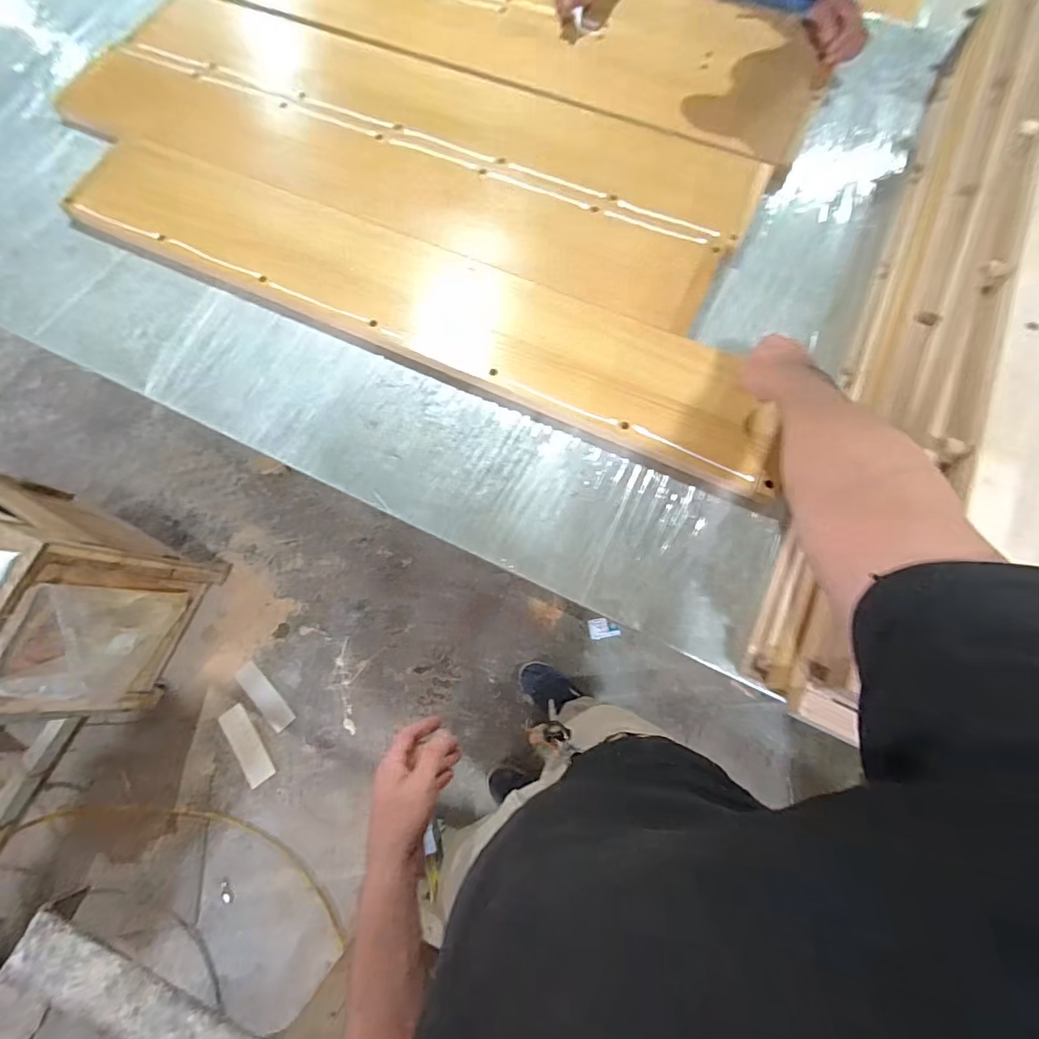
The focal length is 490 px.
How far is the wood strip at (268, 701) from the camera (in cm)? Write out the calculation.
Edge pixels: (241, 666), (288, 727)
Physical span ≈ 21.3 cm
Span in pixels = √((288 − 241)² + (727 − 666)²) = 77 px
Distance from the camera = focal length × physical span / span in pixels = 490 × 21.3 / 77 = 135.5 cm
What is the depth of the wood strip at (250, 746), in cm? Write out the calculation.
Edge pixels: (228, 709), (264, 783)
Physical span ≈ 22.3 cm
Span in pixels = √((264 − 228)² + (783 − 709)²) = 82 px
Distance from the camera = focal length × physical span / span in pixels = 490 × 22.3 / 82 = 133.3 cm
